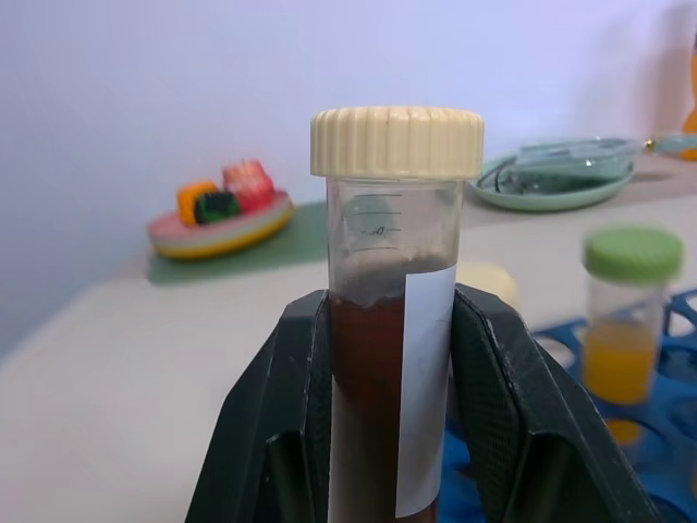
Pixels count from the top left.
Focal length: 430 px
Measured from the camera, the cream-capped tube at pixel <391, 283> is 7.9 cm away.
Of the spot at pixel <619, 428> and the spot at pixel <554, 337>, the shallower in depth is the spot at pixel <619, 428>.
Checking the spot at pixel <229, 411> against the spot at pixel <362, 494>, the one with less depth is the spot at pixel <229, 411>.
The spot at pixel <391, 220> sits 7.8 cm from the camera.
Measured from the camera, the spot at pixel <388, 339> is 8.1 cm away.
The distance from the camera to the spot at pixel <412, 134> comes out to 7.3 cm.
